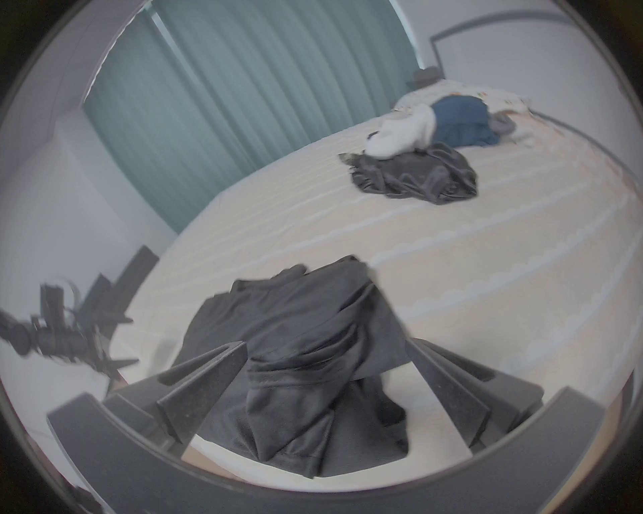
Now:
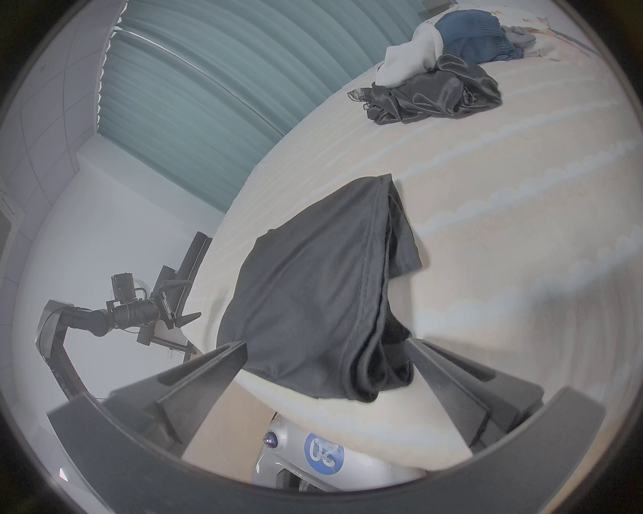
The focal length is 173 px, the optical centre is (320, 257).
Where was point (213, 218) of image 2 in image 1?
[163, 234]
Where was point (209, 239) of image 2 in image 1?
[155, 258]
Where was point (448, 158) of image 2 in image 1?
[429, 244]
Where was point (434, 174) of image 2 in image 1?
[417, 259]
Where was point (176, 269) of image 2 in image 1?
[113, 281]
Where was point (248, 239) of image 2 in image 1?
[205, 277]
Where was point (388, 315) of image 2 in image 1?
[382, 393]
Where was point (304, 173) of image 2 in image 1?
[278, 221]
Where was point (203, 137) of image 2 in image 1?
[175, 147]
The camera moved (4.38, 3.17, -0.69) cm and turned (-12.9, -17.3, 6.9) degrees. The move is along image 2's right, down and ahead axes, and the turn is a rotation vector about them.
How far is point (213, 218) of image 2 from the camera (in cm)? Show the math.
Same point in image 1: (163, 234)
Lens distortion: too large to triangulate
Depth by eye ~ 233.8 cm
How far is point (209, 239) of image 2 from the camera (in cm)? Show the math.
Same point in image 1: (155, 258)
Lens distortion: too large to triangulate
Depth by eye ~ 225.8 cm
